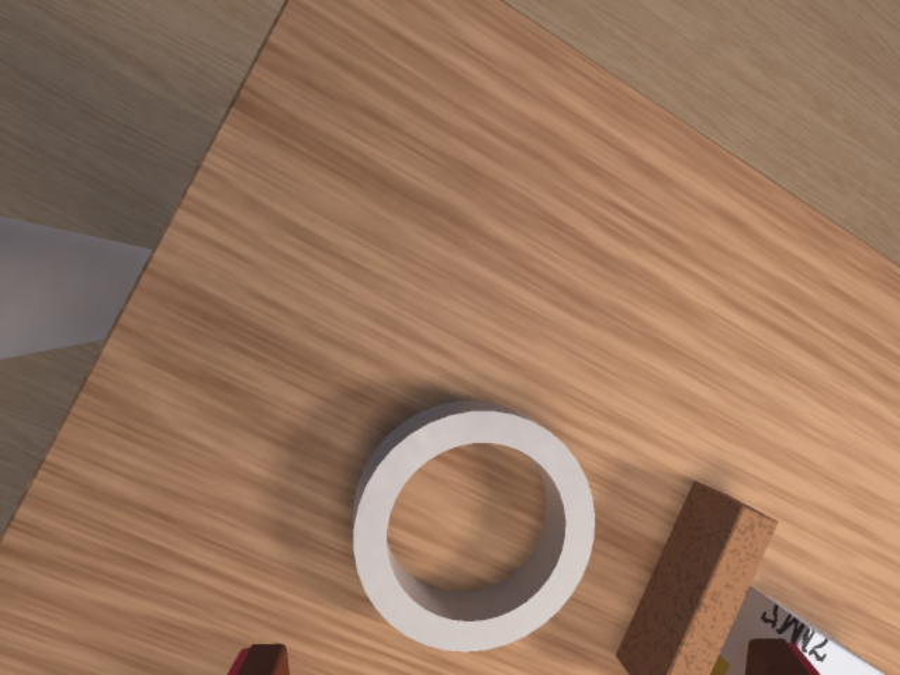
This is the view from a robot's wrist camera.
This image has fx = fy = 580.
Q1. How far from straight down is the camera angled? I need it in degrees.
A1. around 11 deg

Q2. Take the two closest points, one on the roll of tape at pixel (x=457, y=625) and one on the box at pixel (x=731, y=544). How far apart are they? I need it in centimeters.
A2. around 4.8 centimetres

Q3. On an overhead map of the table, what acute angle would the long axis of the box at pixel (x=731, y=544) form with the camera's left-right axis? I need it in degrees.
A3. around 65 deg

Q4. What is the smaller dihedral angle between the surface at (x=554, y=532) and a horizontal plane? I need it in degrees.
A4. around 90 deg

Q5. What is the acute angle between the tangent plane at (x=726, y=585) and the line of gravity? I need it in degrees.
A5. around 90 deg

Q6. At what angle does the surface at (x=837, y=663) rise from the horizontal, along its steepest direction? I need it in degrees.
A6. around 0 deg

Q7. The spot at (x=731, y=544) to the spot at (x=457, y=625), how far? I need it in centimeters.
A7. around 12.1 centimetres

